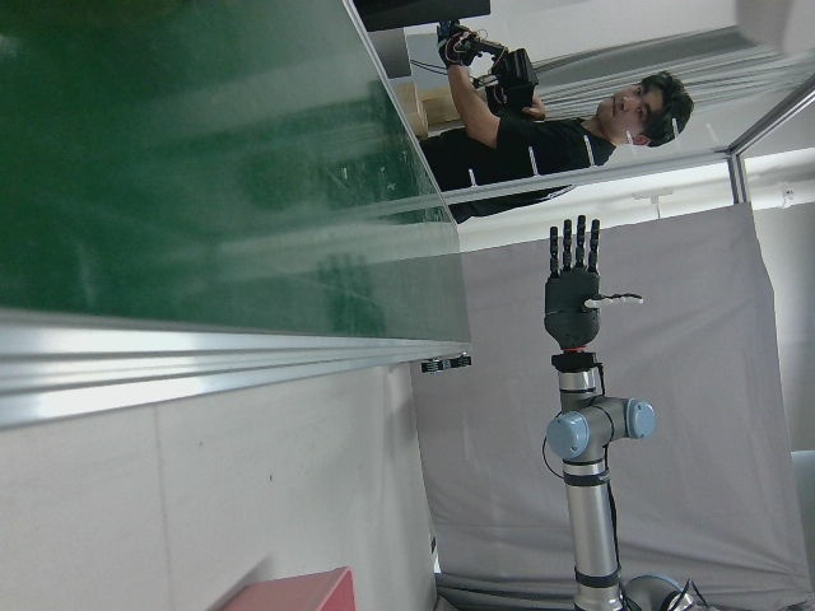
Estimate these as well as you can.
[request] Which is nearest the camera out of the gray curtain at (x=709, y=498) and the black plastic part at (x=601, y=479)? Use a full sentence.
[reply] Depth-wise, of the gray curtain at (x=709, y=498) and the black plastic part at (x=601, y=479), the nearer is the black plastic part.
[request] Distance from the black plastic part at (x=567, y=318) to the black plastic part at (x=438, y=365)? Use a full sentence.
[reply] Between the black plastic part at (x=438, y=365) and the black plastic part at (x=567, y=318), the distance is 296 mm.
